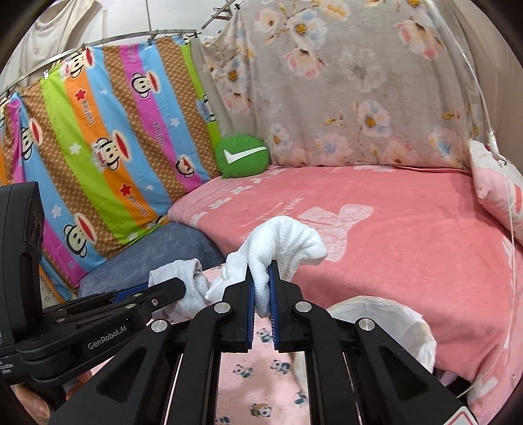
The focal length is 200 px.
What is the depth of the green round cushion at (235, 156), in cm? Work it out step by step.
True size ≈ 34.8 cm
Opposite edges: (215, 159), (268, 152)
Apparent size = √((268 - 215)² + (159 - 152)²) = 53 px
Distance = focal length · true size / apparent size = 200 · 34.8 / 53 = 131.3 cm
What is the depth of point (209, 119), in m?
1.166
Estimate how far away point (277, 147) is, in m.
1.169
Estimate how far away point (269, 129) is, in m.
1.126
